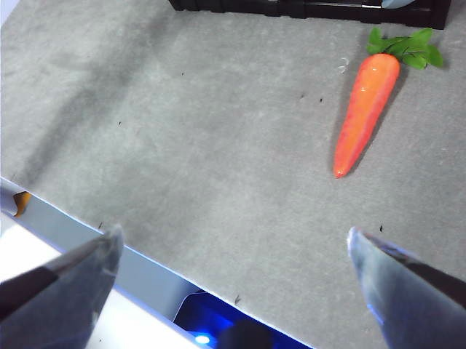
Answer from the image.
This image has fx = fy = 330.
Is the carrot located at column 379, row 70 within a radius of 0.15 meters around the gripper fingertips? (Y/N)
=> N
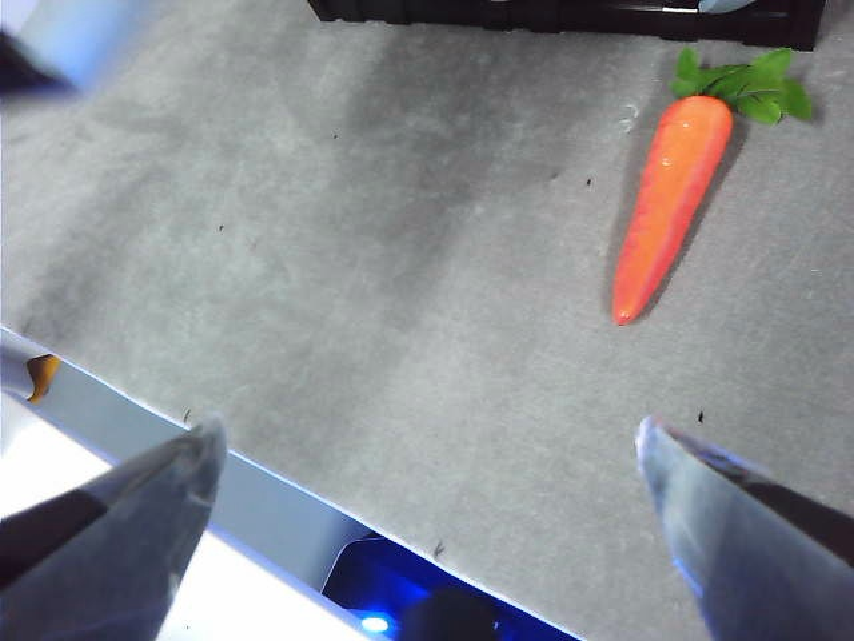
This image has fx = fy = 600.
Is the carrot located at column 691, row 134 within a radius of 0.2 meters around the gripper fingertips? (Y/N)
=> N
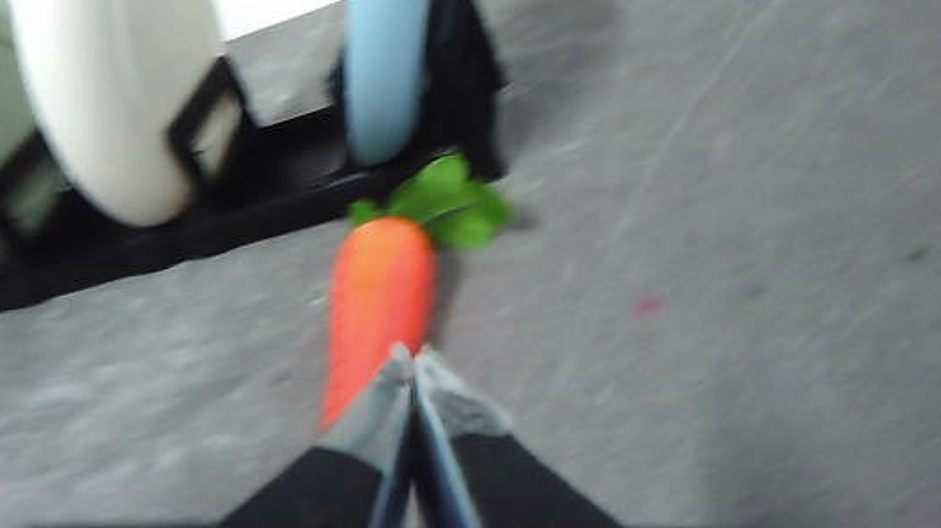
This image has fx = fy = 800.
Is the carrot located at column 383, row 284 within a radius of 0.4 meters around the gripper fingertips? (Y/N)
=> Y
